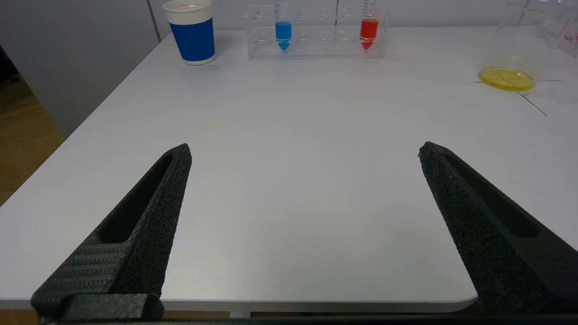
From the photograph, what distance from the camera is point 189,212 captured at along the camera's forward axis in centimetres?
26.4

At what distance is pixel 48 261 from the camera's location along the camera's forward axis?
23.4 cm

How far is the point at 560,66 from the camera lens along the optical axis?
0.466 meters

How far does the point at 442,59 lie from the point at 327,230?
417 millimetres

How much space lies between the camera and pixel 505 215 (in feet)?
0.269

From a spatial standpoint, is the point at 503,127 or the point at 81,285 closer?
the point at 81,285

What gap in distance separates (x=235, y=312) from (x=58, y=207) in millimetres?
202

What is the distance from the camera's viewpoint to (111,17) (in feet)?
2.231

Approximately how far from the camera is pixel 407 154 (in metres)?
0.316

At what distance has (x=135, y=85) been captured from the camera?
456mm

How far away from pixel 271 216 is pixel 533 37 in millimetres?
426

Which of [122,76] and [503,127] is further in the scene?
[122,76]

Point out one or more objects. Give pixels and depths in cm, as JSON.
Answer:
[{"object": "blue tube", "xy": [283, 32], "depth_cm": 49.4}]

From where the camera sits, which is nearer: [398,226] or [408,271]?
[408,271]

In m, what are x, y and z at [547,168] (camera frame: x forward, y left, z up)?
(0.295, -0.267, -0.008)

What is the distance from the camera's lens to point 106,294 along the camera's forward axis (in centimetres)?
6.0

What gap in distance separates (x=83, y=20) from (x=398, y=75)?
730mm

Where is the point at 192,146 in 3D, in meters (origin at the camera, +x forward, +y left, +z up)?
(0.336, 0.108, 0.016)
